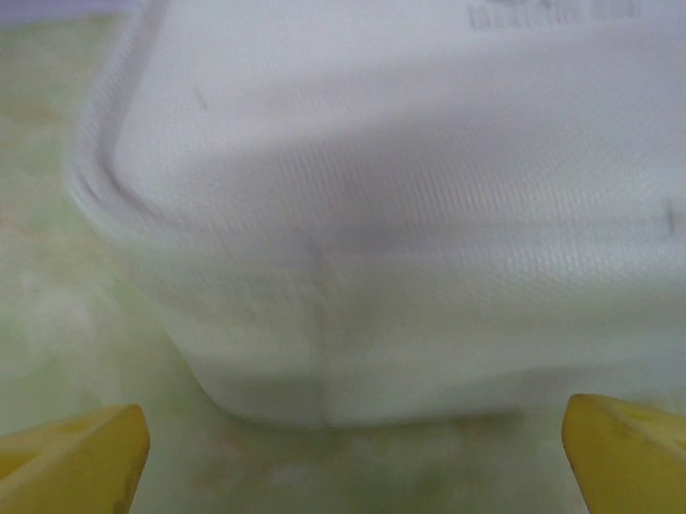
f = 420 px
What's nearer the camera in this picture, pixel (543, 304) or pixel (92, 332)?
Pixel (543, 304)
Looking at this photo, what's the depth of pixel (299, 108)? Round it.
Around 4in
Figure out whether pixel (409, 240) or pixel (230, 38) is nearer the camera.
Pixel (409, 240)
Tell me how far it is between pixel (230, 38) and pixel (409, 240). Round it.
Around 3in
How much farther than pixel (646, 164) is pixel (388, 427) from the camera? Round it.
Around 2in
Please estimate how far pixel (543, 304) lies from pixel (299, 108). Round it.
Around 3in
Please determine how far apart pixel (92, 332) and pixel (388, 427) are. Round it.
Around 5in
